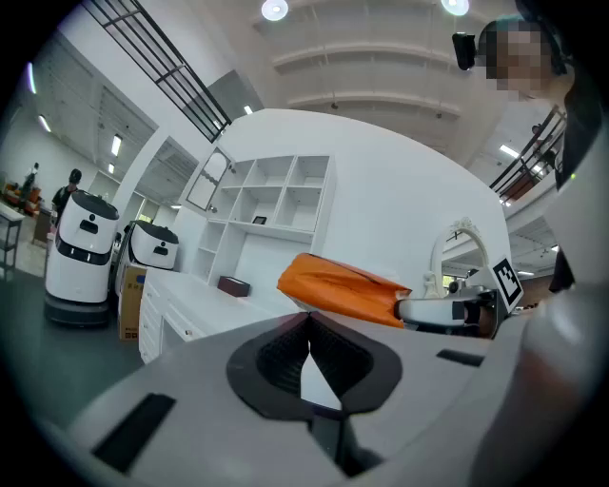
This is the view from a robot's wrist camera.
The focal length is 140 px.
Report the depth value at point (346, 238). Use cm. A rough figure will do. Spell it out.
One hundred one centimetres.
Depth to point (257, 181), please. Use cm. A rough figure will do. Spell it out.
One hundred twenty-five centimetres.
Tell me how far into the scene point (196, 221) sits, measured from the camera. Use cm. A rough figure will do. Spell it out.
One hundred fifty-seven centimetres.
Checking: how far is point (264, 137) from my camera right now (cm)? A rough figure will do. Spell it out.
One hundred sixty-nine centimetres.
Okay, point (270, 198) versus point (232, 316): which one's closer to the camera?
Point (232, 316).
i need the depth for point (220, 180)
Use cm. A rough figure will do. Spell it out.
One hundred fifteen centimetres.
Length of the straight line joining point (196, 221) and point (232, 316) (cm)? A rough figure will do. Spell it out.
One hundred fifty-eight centimetres.
